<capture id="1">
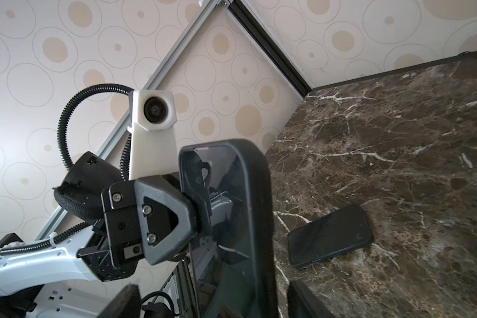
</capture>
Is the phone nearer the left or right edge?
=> Right.
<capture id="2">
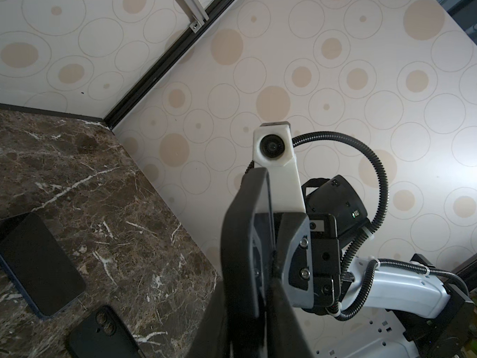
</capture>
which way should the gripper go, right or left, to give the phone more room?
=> Right.
